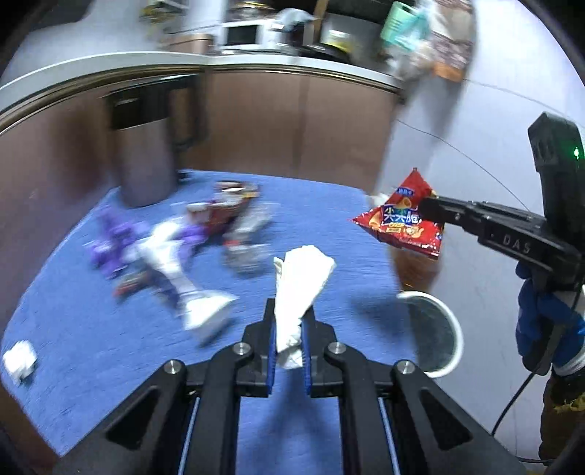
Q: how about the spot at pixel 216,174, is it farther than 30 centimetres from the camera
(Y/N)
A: Y
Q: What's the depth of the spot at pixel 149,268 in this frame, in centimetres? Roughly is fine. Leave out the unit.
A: 22
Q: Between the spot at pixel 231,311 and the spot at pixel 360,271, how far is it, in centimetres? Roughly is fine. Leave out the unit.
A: 18
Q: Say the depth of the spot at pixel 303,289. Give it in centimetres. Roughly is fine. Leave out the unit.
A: 13
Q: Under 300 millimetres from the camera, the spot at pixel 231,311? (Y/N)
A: Y
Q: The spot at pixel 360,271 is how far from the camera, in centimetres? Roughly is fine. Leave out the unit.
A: 30
